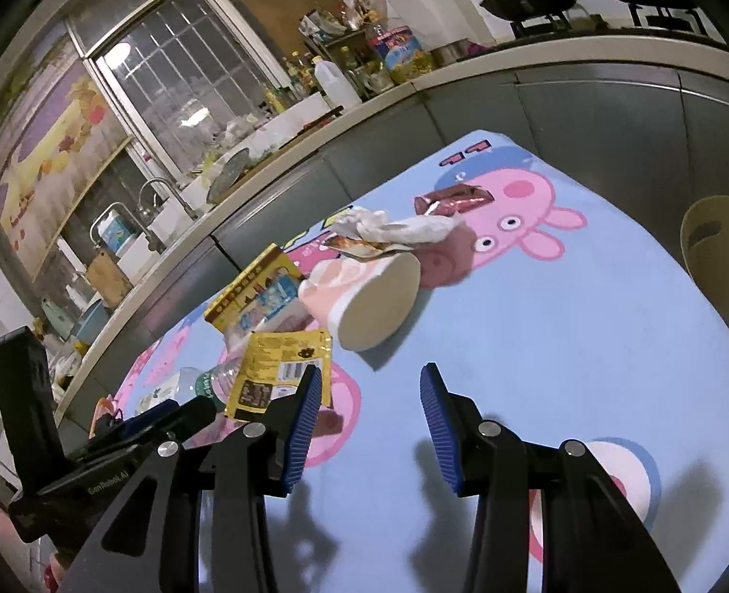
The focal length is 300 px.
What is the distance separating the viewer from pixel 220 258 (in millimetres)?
787

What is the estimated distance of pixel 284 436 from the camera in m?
0.077

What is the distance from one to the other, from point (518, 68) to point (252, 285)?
0.653 meters

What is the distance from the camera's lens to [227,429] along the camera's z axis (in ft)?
0.819

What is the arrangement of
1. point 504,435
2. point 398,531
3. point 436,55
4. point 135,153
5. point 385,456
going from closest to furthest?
point 504,435
point 398,531
point 385,456
point 436,55
point 135,153

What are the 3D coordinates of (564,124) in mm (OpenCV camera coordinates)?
(406, -353, 423)

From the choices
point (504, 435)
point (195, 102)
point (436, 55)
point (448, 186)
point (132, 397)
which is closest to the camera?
point (504, 435)

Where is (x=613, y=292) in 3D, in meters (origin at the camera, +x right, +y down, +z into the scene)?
(0.155, -0.003, 0.136)

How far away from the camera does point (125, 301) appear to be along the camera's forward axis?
73.8cm

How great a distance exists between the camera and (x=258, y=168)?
81.7 cm

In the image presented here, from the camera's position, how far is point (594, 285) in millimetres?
148

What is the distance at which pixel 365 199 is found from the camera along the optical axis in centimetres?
44.7

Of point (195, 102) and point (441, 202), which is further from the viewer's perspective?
point (195, 102)

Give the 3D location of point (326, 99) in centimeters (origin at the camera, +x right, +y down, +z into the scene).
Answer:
(-16.0, -81.5, 102.6)

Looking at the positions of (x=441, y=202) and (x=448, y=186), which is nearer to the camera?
(x=441, y=202)

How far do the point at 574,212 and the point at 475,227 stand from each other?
0.094 m

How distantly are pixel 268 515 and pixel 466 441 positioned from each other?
18.2 centimetres

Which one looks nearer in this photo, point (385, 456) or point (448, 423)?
point (448, 423)

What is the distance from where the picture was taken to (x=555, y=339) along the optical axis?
147 millimetres

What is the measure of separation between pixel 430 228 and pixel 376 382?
0.121m

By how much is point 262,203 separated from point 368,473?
77.5 cm

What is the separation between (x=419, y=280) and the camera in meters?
0.248

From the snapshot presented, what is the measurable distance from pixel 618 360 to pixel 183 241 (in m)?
0.919
